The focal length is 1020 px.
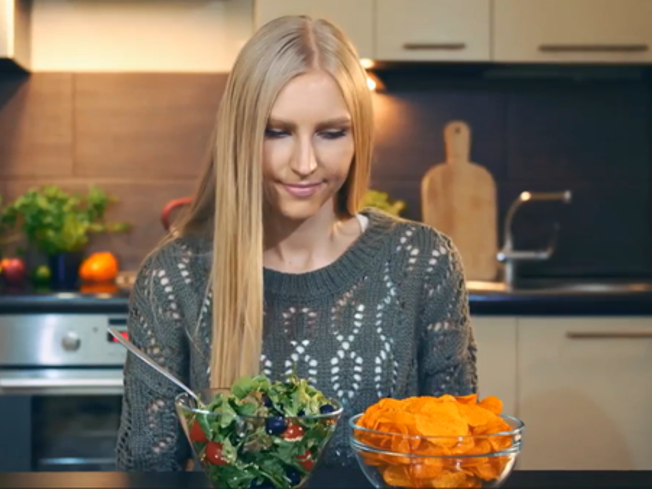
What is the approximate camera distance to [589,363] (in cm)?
248

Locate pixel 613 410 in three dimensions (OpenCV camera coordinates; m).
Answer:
(0.70, 0.40, 2.50)

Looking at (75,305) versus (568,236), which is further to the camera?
(568,236)

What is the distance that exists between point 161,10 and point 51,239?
0.74 meters

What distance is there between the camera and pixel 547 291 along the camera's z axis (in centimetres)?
249

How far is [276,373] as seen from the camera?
1.43 m

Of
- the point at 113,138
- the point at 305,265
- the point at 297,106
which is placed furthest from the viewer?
the point at 113,138

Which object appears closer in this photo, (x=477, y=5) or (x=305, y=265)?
(x=305, y=265)

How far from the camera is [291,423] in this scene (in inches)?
33.3

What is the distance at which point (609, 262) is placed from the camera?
10.0ft

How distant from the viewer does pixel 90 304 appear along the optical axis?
2.40 meters

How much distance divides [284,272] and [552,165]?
172cm

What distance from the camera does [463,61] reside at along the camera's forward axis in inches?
106

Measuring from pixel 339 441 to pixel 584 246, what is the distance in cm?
186

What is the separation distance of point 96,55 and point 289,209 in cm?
183

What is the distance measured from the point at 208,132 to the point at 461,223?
0.78m

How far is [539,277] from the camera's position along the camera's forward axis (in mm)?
3026

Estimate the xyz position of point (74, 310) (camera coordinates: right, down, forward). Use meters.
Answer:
(-0.60, 0.16, 2.40)

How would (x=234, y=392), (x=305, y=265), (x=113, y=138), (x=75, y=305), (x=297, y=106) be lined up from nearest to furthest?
(x=234, y=392) < (x=297, y=106) < (x=305, y=265) < (x=75, y=305) < (x=113, y=138)

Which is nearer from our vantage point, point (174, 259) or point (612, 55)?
point (174, 259)

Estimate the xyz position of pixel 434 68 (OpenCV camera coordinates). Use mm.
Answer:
(304, -492, 2862)

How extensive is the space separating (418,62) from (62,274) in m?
1.12

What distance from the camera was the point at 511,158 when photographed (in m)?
3.01
